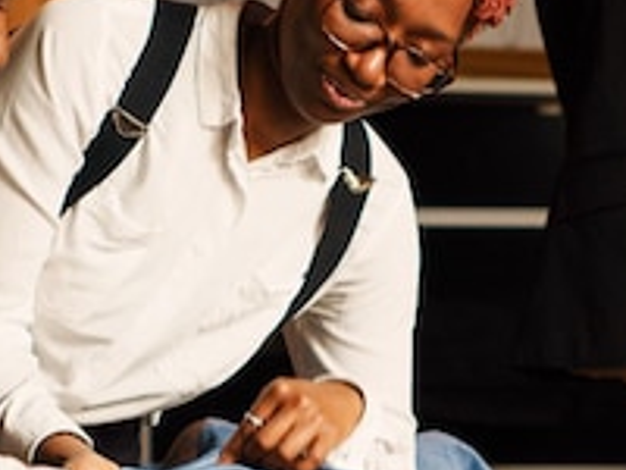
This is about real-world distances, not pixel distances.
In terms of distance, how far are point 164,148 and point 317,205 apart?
0.54 feet

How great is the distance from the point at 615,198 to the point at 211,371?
929mm

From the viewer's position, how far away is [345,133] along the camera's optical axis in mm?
2361

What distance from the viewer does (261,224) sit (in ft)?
7.66

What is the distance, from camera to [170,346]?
236cm

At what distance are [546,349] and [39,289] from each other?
41.3 inches

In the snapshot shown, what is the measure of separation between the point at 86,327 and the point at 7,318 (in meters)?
0.14

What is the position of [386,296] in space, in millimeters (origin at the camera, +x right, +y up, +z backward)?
(71, -59, -2432)

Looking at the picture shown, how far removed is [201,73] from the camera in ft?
7.54

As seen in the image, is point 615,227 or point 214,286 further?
point 615,227

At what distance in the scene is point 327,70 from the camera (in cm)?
218

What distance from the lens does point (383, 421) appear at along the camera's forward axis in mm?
2309

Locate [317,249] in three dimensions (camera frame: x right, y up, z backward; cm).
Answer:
(0, -1, -237)

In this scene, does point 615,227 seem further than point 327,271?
Yes

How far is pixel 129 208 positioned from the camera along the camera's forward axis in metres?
2.29

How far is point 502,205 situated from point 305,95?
228cm

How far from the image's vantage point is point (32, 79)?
2.21m

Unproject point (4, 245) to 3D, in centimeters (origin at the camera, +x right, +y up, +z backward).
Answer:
(-26, -1, -218)

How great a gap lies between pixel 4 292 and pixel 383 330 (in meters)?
0.42

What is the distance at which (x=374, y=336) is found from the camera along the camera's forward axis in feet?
7.93
